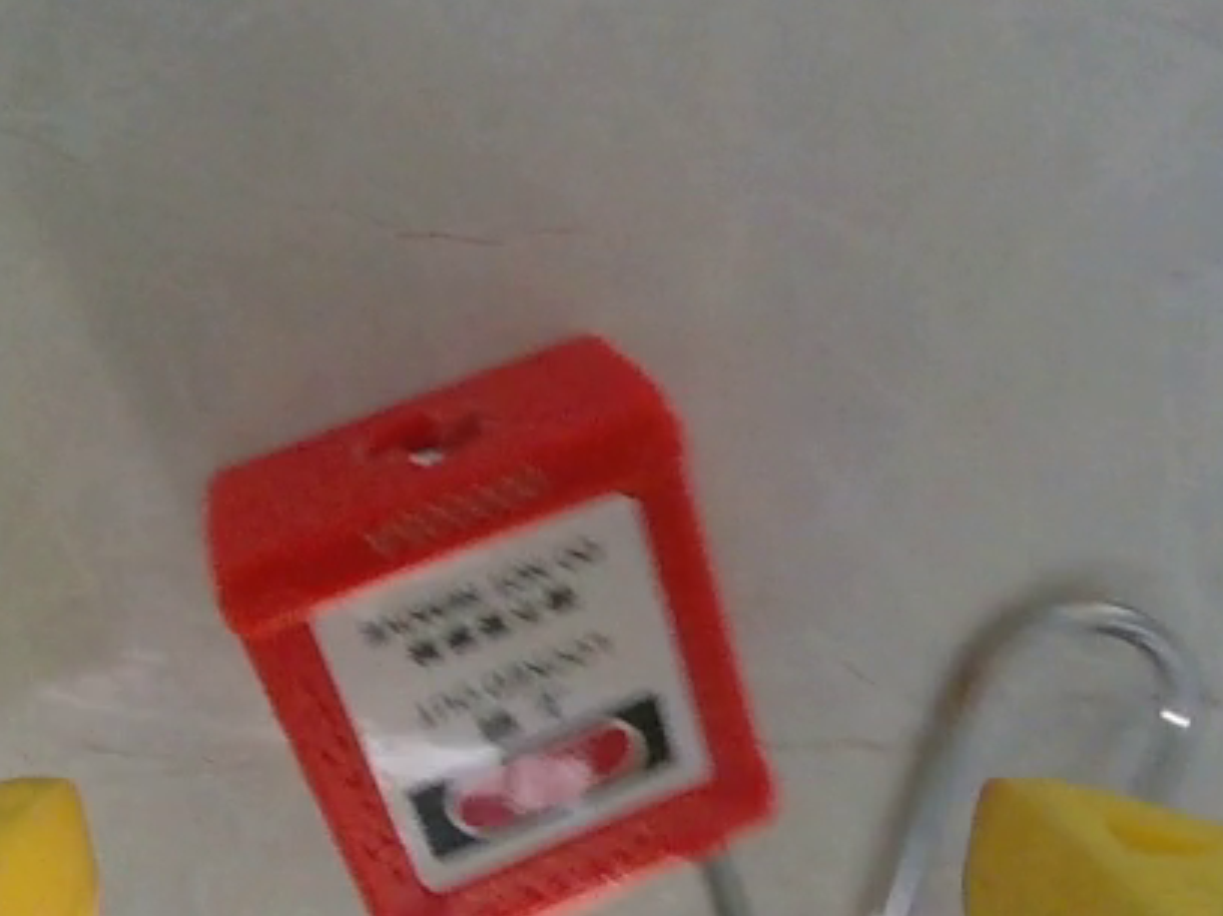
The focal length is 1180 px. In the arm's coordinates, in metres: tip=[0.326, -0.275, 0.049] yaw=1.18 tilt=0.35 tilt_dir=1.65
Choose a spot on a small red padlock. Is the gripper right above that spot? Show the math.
Small red padlock: at (467, 596)
Spot straight below the gripper: (504, 791)
Gap right in the picture ≈ -0.004 m
Gap up in the picture ≈ 0.019 m
Picture right, in the arm's axes = (cos(yaw), sin(yaw)) = (cos(1.18), sin(1.18)) = (0.381, 0.925)
Picture up, in the arm's axes = (-sin(yaw), cos(yaw)) = (-0.925, 0.381)
Move = gap right × picture right + gap up × picture up = -0.004 × (0.381, 0.925) + 0.019 × (-0.925, 0.381) = (-0.019, 0.004) m
New position = tip + move = (0.326, -0.275) + (-0.019, 0.004) = (0.307, -0.271) m
Length of the move = √((-0.019)² + 0.004²) = 0.019 m
Lined up (within 0.02 m)? 0.019 < 0.02, so yes
